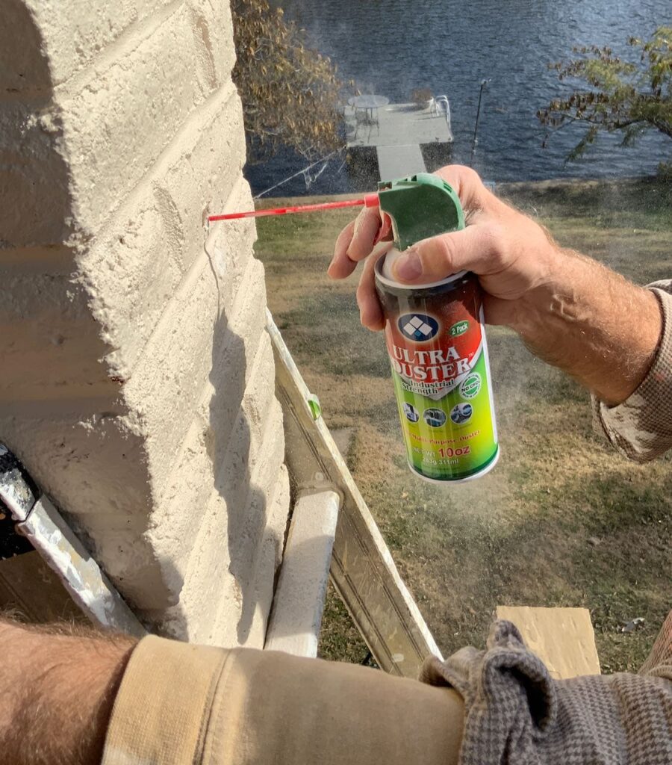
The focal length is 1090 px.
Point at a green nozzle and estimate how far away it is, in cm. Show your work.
Position in the image: (420, 208)
Edge pixels: (380, 201), (463, 215)
Size in the image = √((463 - 380)² + (215 - 201)²) = 84 px
Physical size ≈ 5.4 cm
Depth = focal length · physical size / size in the image = 1090 · 5.4 / 84 = 70.1 cm
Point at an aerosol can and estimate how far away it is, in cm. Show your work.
Position in the image: (430, 336)
Edge pixels: (389, 182), (467, 478)
Size in the image = √((467 - 389)² + (478 - 182)²) = 306 px
Physical size ≈ 20.7 cm
Depth = focal length · physical size / size in the image = 1090 · 20.7 / 306 = 73.7 cm
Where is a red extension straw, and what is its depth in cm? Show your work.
Position in the image: (299, 209)
Edge pixels: (208, 220), (378, 199)
Size in the image = √((378 - 208)² + (220 - 199)²) = 171 px
Physical size ≈ 11.4 cm
Depth = focal length · physical size / size in the image = 1090 · 11.4 / 171 = 72.7 cm
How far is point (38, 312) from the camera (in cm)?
58.8
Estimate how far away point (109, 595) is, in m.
0.675
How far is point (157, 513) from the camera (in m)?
0.658
